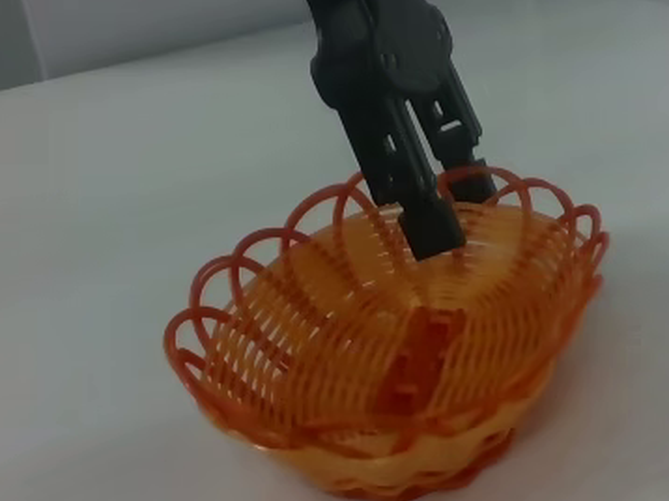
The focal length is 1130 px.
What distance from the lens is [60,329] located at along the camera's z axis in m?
0.456

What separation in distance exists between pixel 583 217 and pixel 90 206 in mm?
252

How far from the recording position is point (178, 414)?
1.260 ft

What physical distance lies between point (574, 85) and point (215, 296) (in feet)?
0.956

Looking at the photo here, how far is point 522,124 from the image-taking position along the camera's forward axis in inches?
23.82

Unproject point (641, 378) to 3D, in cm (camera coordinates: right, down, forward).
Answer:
(9.9, 4.1, 36.1)

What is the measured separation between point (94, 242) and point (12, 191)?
105 millimetres

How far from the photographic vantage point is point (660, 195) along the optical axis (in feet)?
1.611

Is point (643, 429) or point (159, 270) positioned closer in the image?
point (643, 429)

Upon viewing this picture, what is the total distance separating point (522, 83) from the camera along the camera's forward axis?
672mm

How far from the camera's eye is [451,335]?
37.3 cm

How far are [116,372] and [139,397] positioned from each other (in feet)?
0.073

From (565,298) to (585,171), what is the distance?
174mm

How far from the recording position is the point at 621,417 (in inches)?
13.47

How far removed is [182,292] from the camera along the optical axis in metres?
0.472

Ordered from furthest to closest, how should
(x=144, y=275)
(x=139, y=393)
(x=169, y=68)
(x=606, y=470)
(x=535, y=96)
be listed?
(x=169, y=68)
(x=535, y=96)
(x=144, y=275)
(x=139, y=393)
(x=606, y=470)

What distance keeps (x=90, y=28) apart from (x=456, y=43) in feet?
0.899

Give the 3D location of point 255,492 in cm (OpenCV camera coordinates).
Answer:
(-2.4, 7.2, 33.7)

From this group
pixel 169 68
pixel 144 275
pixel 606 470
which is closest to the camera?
pixel 606 470

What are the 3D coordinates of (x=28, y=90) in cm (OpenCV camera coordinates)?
(-21.5, -11.2, 81.8)

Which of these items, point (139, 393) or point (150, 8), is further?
point (150, 8)

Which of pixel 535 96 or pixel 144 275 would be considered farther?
pixel 535 96

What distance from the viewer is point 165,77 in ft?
2.622
